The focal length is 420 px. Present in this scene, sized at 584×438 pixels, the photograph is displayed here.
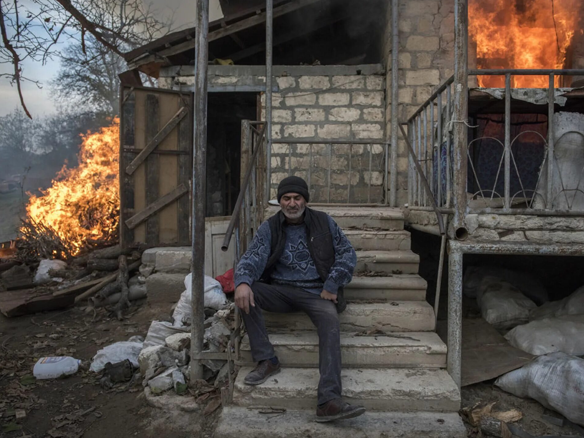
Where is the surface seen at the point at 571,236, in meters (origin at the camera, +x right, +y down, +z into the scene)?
(2.39, 0.15, 3.57)

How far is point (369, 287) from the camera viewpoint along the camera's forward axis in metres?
4.16

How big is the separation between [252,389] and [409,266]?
2.12m

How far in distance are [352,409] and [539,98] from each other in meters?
3.07

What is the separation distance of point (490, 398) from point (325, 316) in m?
1.64

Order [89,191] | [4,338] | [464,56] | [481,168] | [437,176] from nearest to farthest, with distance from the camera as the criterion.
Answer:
[464,56], [437,176], [4,338], [481,168], [89,191]

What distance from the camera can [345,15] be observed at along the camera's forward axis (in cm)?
802

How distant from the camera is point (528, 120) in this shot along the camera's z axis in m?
6.90

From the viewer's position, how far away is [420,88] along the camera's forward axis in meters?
6.67

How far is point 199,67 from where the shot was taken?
12.7 ft

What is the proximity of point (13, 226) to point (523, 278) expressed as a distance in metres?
17.5

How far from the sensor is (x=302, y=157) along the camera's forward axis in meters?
7.18

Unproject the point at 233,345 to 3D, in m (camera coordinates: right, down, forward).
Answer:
(-0.53, 1.14, 3.76)

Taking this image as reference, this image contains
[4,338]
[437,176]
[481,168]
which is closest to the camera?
[437,176]

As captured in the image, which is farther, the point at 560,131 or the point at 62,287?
the point at 62,287

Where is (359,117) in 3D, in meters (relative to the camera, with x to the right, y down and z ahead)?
(1.15, -1.73, 7.16)

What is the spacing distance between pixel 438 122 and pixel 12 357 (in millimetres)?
5447

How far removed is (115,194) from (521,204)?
27.1ft

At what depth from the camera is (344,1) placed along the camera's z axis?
7.74 meters

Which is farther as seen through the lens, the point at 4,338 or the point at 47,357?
the point at 4,338

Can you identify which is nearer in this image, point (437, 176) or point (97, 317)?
point (437, 176)

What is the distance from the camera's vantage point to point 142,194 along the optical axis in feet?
23.3

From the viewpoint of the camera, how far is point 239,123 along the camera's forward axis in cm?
1008
